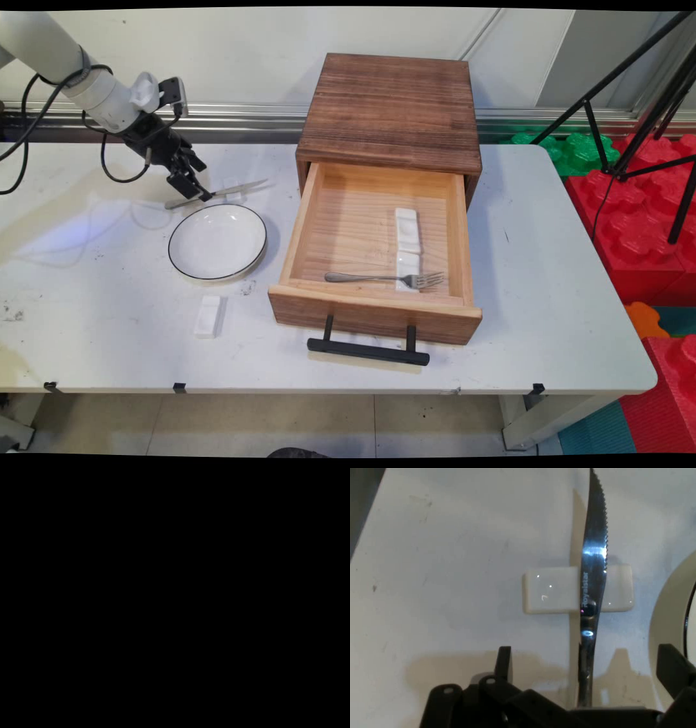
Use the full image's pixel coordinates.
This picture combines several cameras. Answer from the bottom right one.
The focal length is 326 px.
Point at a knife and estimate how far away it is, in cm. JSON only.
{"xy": [592, 560], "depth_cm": 22.2}
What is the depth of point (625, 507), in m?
0.248
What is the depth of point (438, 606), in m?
0.246
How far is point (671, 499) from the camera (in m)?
0.246
